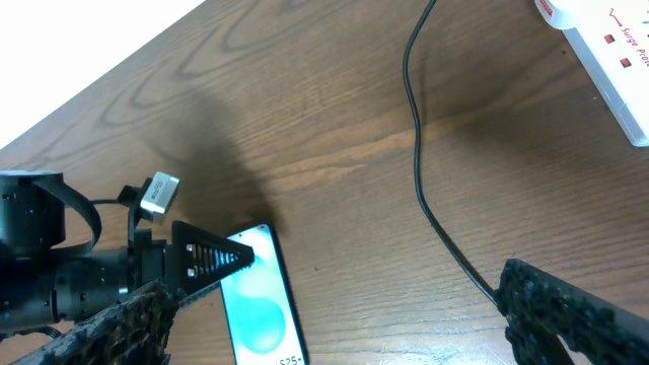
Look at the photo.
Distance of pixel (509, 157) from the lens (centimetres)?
27.7
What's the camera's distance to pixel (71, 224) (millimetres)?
557
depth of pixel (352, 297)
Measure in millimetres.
315
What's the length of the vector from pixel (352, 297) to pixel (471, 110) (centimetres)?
20.7
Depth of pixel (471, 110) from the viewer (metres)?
0.299
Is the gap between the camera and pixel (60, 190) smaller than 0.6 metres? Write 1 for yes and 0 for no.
1
